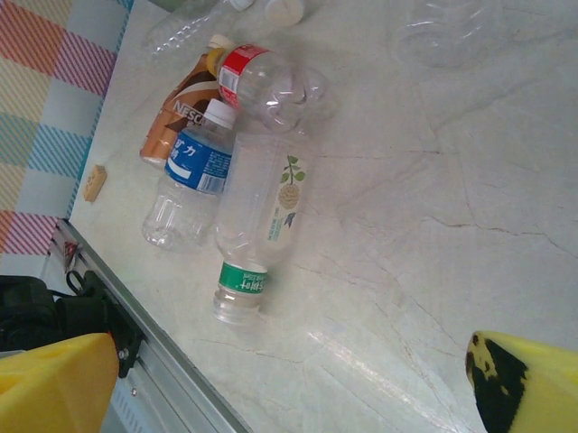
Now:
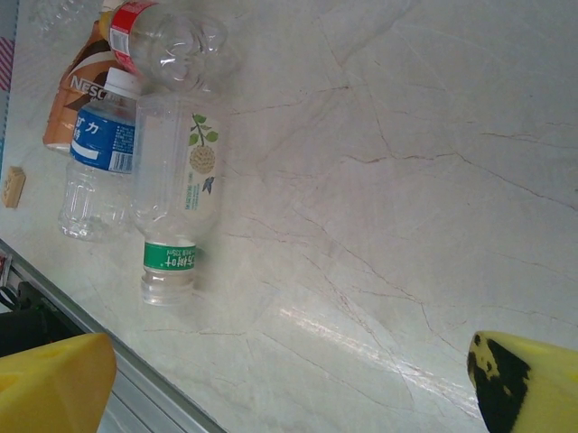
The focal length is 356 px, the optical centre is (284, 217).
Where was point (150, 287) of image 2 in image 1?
[222, 304]
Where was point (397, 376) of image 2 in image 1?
out of view
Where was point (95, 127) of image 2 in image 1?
[192, 150]
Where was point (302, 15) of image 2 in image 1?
[402, 79]
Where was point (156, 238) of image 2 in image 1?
[235, 261]
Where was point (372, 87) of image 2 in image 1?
[463, 156]
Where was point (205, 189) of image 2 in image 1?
[286, 223]
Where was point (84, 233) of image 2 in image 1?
[162, 241]
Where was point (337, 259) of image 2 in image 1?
[406, 310]
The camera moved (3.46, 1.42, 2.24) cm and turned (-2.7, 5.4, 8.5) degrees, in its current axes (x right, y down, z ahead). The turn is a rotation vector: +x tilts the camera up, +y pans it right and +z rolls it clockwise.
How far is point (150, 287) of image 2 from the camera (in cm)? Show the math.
Match in image 1: (222, 304)
Lens distortion: small
Corrected for the turn = (222, 304) rotated by (2.7, -5.4, -8.5) degrees = (200, 299)
Shift in x = 200 - 150 = 50 px
Pixels from centre = 200 - 284 = -84 px
Depth = (focal length * move right - pixels from centre * move ahead) / shift = (356 * 3.46 - (-84) * 2.24) / 50 = (1231.76 - (-188.16)) / 50 = 1419.92 / 50 = 28.4 cm
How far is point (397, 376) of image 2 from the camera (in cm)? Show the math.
Match in image 1: out of view, so can't triangulate
Estimated depth ~ 21.0 cm
